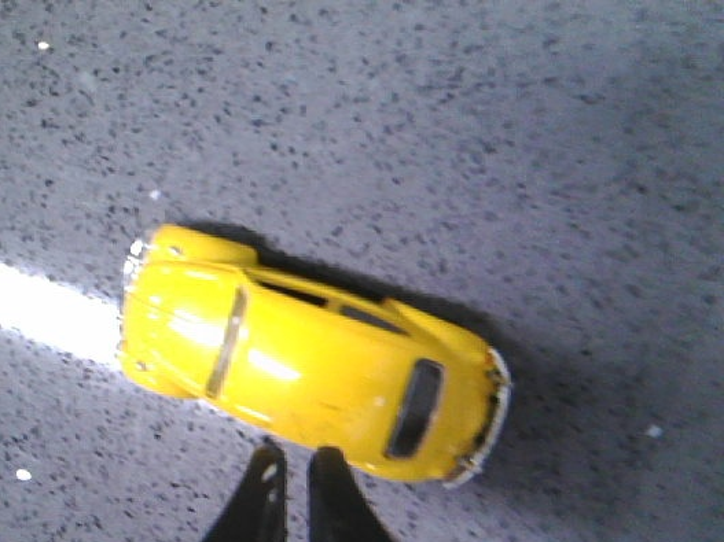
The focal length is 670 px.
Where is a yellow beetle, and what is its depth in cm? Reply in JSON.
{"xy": [319, 364], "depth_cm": 16.5}
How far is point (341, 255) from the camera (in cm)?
19.8
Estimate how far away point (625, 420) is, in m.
0.188
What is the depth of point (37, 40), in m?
0.208
